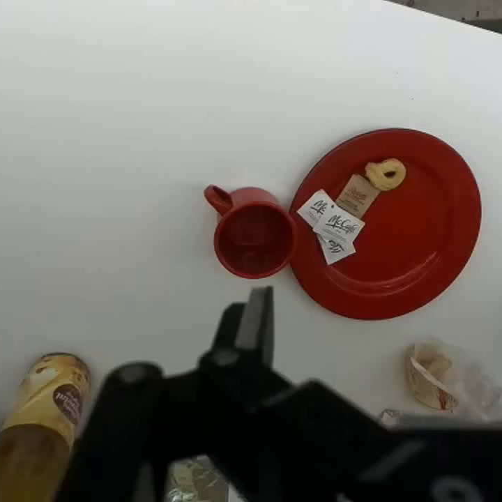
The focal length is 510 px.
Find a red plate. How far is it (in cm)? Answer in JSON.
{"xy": [415, 242], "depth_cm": 67.1}
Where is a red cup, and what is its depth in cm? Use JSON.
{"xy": [254, 241], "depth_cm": 60.6}
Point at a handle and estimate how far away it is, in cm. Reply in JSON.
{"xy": [217, 196], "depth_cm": 56.3}
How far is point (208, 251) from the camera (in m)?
0.63
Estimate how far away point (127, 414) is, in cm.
9.4
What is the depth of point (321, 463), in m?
0.08
